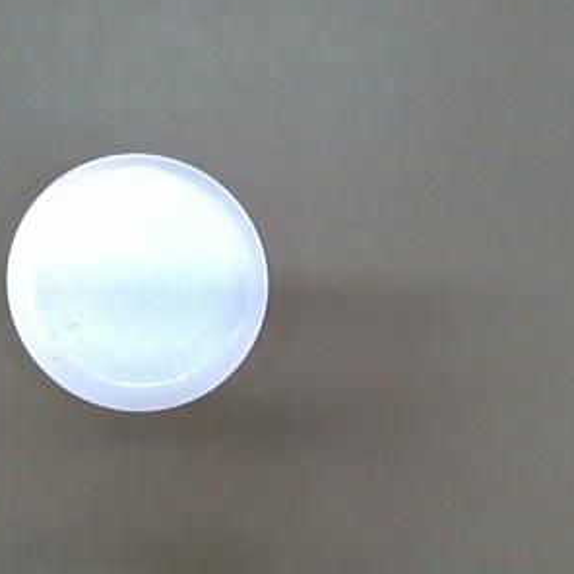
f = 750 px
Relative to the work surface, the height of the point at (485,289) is 0 centimeters.
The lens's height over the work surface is 54 centimeters.
